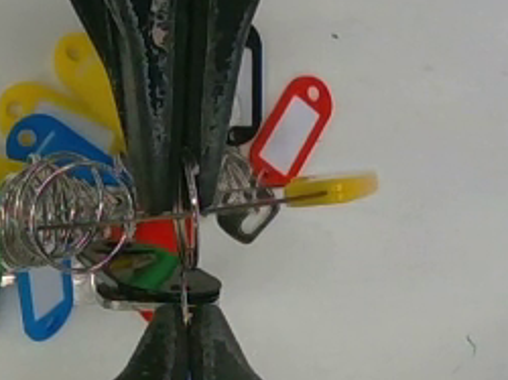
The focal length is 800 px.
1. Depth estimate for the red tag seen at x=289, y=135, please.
31.2 cm
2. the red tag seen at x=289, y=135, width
2.2 cm
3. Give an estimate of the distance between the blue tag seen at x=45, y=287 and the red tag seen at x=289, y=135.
11.2 cm
